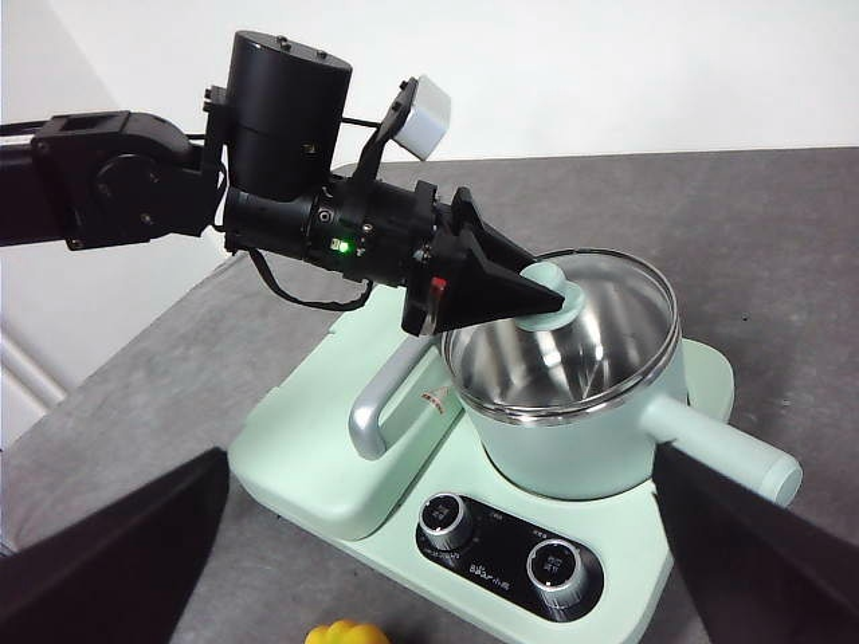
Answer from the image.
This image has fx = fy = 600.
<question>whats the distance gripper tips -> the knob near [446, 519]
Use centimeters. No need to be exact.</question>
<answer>roughly 30 centimeters</answer>
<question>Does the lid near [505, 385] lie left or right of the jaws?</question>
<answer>right</answer>
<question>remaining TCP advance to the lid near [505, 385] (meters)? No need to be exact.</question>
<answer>roughly 0.25 meters</answer>
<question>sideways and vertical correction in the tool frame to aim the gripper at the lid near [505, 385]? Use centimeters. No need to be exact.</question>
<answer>right by 4 centimeters, then down by 11 centimeters</answer>
